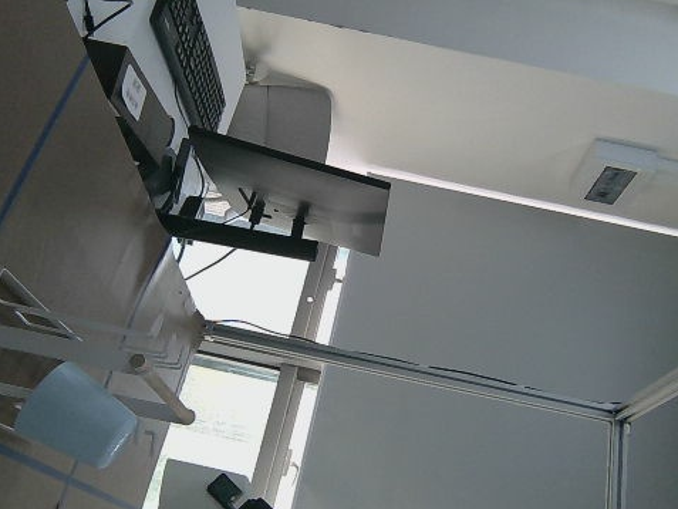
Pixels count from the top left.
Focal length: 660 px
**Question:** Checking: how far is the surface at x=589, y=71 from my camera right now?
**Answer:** Around 2.24 m.

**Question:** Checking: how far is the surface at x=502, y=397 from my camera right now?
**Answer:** Around 1.38 m.

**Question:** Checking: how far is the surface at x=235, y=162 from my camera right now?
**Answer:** Around 1.06 m.

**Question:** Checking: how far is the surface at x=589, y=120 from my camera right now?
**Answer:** Around 2.41 m.

